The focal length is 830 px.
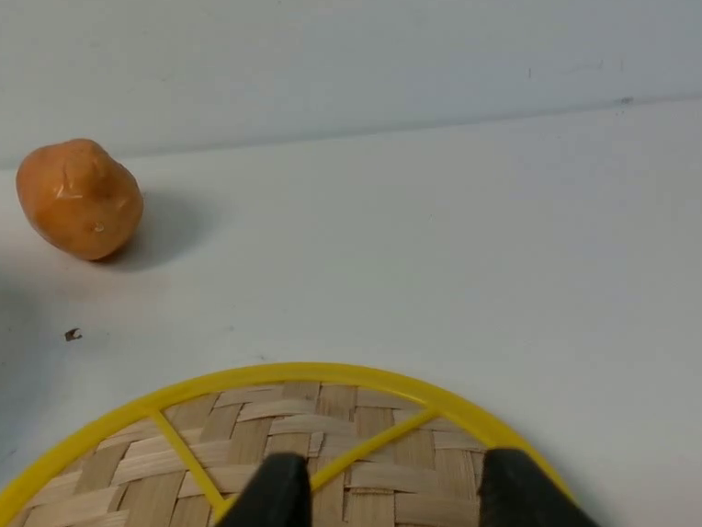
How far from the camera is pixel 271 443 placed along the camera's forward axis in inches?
11.94

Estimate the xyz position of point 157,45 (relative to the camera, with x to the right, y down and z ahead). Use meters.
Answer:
(-0.123, -0.139, 0.542)

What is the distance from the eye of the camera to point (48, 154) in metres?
0.458

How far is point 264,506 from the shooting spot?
0.316ft

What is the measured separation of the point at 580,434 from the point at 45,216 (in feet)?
0.957

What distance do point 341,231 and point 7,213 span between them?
218 mm

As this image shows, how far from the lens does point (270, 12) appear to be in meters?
0.529

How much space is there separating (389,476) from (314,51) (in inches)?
13.14

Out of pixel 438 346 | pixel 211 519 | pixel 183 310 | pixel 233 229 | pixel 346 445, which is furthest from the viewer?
pixel 233 229

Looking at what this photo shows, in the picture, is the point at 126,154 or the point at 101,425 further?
the point at 126,154

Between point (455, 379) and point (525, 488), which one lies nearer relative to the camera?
point (525, 488)

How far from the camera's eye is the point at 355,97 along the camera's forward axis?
560 millimetres

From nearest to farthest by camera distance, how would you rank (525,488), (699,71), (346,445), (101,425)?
1. (525,488)
2. (346,445)
3. (101,425)
4. (699,71)

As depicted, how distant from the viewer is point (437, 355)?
1.239 ft

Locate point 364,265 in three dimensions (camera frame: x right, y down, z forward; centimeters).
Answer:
(0.7, 0.1, 44.3)

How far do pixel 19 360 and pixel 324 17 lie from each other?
27.6 cm

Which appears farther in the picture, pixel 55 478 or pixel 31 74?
pixel 31 74

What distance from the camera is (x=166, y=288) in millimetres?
445

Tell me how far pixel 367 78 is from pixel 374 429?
0.995ft

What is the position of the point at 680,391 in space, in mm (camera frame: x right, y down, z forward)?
(136, 53, 342)

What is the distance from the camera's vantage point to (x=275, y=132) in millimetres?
576

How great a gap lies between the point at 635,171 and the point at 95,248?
1.017 ft

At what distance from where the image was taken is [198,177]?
0.546 metres
